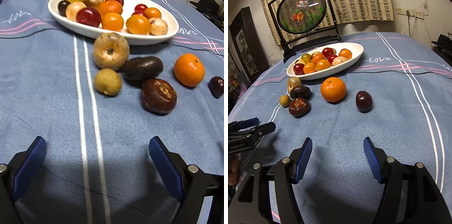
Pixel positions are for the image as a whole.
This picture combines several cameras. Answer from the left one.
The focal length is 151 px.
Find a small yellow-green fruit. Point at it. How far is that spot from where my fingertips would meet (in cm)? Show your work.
Where the fingertips would meet: pixel (96, 135), depth ~ 13.1 cm
Small yellow-green fruit: pixel (108, 81), depth ~ 14.7 cm
Ahead = object depth - fingertip depth = 14.7 - 13.1 = 1.6 cm
Right of the fingertips ~ 1.2 cm
Down from the fingertips ~ -4.9 cm
Total distance = sqrt(ahead**2 + right**2 + down**2) = sqrt(1.6**2 + 1.2**2 + (-4.9)**2) = 5.3 cm
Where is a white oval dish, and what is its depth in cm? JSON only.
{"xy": [146, 39], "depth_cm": 18.5}
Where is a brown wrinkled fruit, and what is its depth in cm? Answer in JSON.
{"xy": [158, 97], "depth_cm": 13.9}
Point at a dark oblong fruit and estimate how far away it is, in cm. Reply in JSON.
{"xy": [142, 67], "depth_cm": 15.0}
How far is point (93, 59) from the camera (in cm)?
18.7
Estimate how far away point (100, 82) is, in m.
0.150
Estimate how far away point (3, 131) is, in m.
0.121
